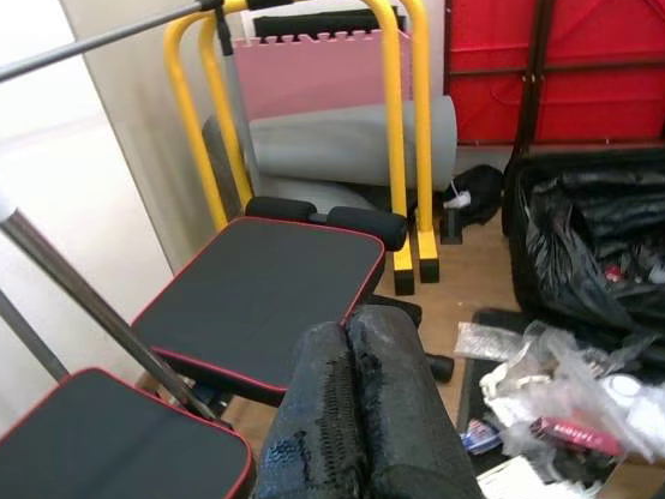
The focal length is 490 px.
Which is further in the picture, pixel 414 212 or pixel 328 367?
pixel 414 212

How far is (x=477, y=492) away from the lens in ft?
0.21

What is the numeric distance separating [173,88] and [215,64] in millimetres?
112

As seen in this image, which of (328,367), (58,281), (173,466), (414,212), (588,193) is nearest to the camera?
(328,367)

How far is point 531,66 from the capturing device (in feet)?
3.98

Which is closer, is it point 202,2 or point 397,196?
point 202,2

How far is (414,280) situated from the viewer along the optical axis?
4.087 feet

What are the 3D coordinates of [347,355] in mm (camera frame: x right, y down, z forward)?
(2, 18, 82)

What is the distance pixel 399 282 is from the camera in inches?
47.33

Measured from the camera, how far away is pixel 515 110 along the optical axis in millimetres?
1309

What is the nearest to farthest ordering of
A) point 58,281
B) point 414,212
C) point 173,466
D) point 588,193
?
1. point 58,281
2. point 173,466
3. point 588,193
4. point 414,212

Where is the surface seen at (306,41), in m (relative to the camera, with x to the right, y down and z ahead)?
(-0.071, -0.564, 1.311)

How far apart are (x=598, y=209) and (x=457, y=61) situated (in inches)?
20.62

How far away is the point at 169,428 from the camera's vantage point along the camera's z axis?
1.643ft

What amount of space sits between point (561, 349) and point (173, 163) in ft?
3.22

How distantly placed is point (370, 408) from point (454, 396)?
0.94 m

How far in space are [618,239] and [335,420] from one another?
3.848 feet

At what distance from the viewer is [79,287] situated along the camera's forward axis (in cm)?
40.2

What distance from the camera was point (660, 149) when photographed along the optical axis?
1.04 meters

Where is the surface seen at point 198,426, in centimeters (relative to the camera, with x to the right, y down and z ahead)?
(-14.0, 18.5, 49.9)

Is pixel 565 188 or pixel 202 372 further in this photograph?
pixel 565 188

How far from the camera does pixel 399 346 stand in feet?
0.27

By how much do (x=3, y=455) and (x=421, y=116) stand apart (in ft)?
3.30
